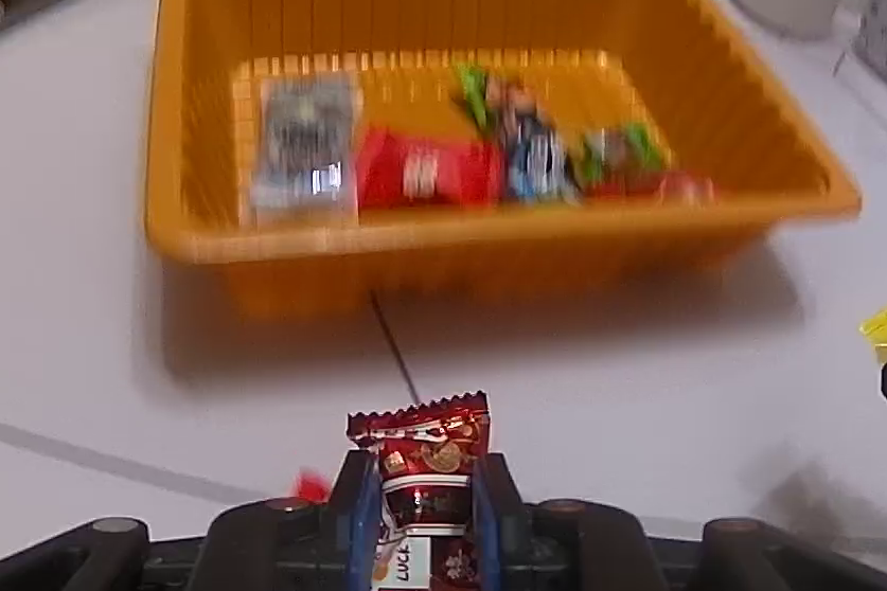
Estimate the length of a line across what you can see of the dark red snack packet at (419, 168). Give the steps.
Actual size ≈ 6.2 cm
Endpoints: (356, 168), (501, 168)
Size in pixels = 501 − 356 = 145 px
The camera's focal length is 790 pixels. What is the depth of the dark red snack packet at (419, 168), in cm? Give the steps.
Distance from the camera = focal length × actual size ÷ size in pixels = 790 × 6.2 ÷ 145 = 33.8 cm
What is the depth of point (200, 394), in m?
0.28
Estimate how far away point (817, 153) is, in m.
0.31
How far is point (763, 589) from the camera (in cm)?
7.5
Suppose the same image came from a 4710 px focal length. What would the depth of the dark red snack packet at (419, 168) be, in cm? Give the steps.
Distance from the camera = focal length × actual size ÷ size in pixels = 4710 × 6.2 ÷ 145 = 201.4 cm
